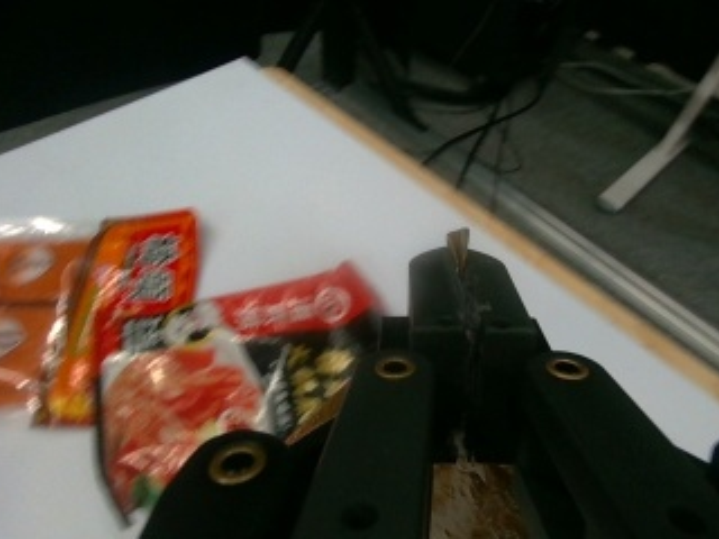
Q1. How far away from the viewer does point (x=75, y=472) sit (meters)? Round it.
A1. 0.3 metres

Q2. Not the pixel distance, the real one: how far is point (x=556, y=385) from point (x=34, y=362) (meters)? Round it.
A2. 0.4 metres

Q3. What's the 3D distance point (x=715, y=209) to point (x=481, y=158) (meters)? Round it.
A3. 0.7 metres

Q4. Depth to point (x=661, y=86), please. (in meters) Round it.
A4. 1.8 metres

